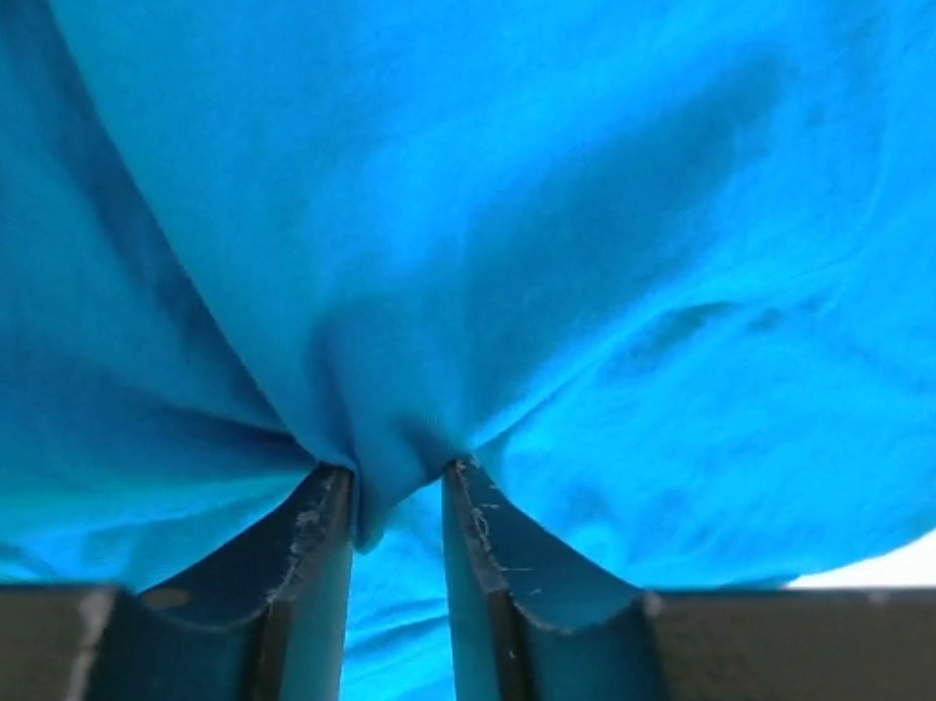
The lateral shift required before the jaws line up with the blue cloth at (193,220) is 3.0 cm left.
